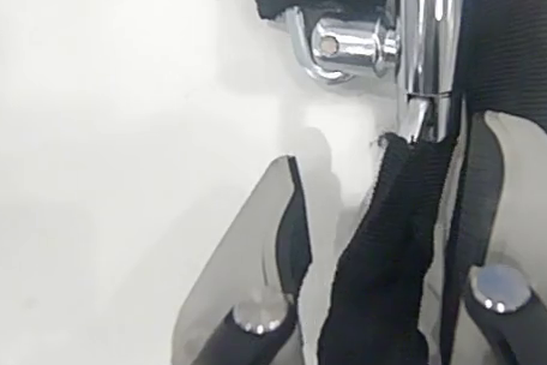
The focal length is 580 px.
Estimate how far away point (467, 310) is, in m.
0.086
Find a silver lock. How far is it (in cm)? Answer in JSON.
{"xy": [412, 42], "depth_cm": 13.3}
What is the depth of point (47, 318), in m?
0.167
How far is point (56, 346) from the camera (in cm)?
16.8
